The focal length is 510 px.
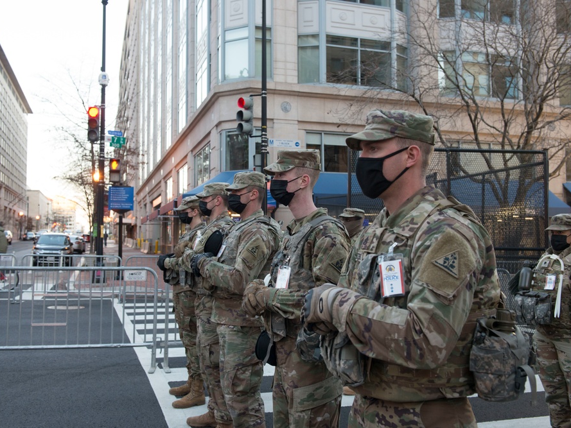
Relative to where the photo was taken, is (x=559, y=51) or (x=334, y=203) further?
(x=334, y=203)

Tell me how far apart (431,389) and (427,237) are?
626 millimetres

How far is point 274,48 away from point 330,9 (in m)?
3.11

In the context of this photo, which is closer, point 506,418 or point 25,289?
point 506,418

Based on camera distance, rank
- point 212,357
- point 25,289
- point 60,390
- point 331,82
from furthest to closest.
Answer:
point 331,82, point 25,289, point 60,390, point 212,357

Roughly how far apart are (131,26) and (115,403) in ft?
254

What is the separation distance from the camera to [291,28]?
72.3 feet

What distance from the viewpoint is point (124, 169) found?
28393 mm

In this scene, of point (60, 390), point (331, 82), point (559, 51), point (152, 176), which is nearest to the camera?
point (60, 390)

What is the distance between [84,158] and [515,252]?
22593 mm

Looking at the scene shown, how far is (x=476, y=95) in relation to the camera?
21386 millimetres

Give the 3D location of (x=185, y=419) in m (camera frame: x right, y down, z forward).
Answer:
(-0.99, 2.06, 5.07)

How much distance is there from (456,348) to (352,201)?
6651 millimetres

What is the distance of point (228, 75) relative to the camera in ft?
73.8

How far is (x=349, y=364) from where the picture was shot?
203 centimetres

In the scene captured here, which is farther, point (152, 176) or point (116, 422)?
point (152, 176)

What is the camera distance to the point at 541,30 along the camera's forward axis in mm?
14641

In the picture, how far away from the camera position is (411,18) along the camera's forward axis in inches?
810

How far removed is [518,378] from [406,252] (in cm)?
65

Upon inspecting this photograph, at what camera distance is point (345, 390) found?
6.18 meters

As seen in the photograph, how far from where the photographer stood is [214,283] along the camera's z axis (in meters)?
3.99

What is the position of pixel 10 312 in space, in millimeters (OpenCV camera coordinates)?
(-5514, 1984, 10170)

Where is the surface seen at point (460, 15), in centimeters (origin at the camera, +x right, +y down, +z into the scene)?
(564, -640, 1641)
